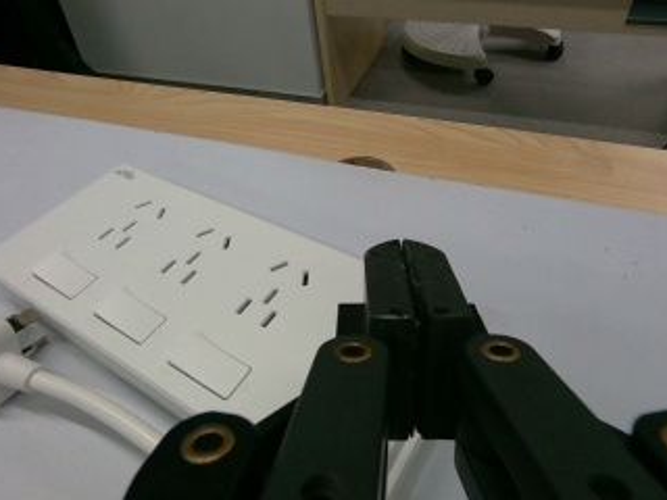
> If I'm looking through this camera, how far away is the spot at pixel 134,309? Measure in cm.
About 18.5 cm.
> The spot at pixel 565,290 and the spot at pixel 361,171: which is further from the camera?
The spot at pixel 361,171 is further away.
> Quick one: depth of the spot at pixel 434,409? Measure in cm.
Approximately 7.6 cm.
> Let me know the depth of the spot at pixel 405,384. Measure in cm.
About 7.5 cm.
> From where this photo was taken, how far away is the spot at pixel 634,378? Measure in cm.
It's about 16.8 cm away.
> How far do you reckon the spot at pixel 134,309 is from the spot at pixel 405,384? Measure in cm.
Straight line: 14.3 cm.
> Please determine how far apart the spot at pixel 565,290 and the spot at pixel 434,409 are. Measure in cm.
It's about 15.2 cm.
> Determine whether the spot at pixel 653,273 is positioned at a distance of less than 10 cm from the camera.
no
